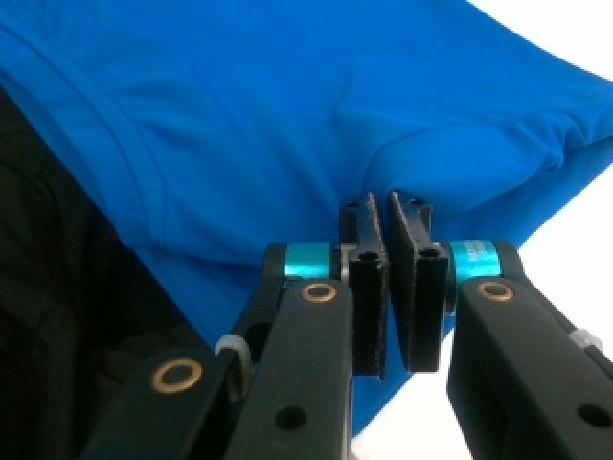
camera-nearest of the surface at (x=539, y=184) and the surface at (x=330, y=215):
The surface at (x=330, y=215)
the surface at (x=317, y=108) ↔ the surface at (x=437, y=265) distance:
11.3 centimetres
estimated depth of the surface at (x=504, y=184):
15.8 centimetres
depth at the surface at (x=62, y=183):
34.2 centimetres
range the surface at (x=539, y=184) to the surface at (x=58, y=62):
21.2 centimetres
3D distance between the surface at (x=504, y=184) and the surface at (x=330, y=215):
7.0 centimetres
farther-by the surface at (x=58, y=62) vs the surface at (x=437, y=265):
10.1 centimetres
